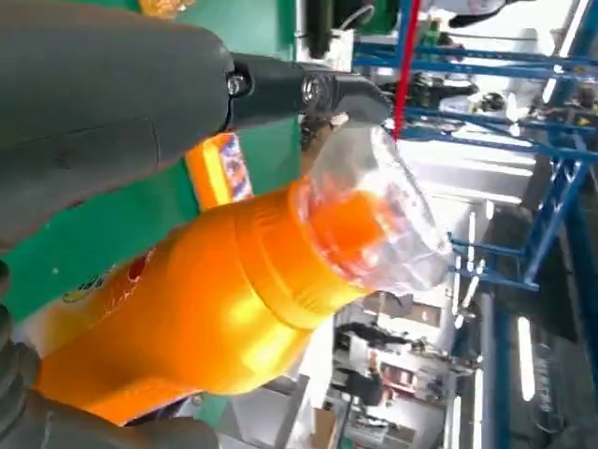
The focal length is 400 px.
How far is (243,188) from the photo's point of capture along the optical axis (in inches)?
20.74

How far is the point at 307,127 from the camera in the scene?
36.08 inches

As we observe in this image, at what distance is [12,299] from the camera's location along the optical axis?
312mm

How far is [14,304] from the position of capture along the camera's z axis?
315 mm
